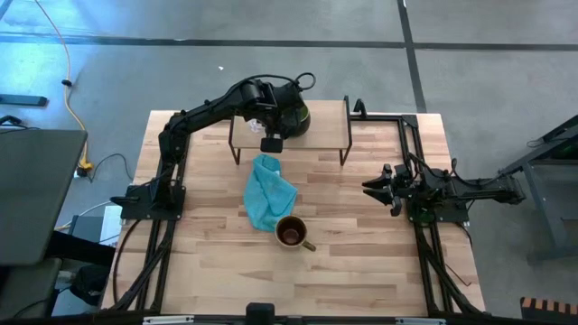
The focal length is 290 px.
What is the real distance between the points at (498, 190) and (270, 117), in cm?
71.3
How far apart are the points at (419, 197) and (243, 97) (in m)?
0.590
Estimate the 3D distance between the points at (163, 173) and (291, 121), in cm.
39.1
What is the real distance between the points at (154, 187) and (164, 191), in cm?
3.3
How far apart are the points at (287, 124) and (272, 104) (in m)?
0.119
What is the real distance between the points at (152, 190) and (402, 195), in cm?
77.6
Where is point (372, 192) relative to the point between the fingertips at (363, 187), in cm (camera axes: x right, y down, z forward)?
2.2, 1.4, -2.2
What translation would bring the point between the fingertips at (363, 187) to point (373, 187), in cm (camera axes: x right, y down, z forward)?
3.6, 0.2, 1.9
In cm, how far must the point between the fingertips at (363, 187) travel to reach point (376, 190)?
4.2
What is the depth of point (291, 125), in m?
0.785
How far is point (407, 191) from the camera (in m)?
0.851
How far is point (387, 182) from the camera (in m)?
0.895
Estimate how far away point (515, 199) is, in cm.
88.1
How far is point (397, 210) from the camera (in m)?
0.806
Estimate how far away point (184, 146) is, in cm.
71.0
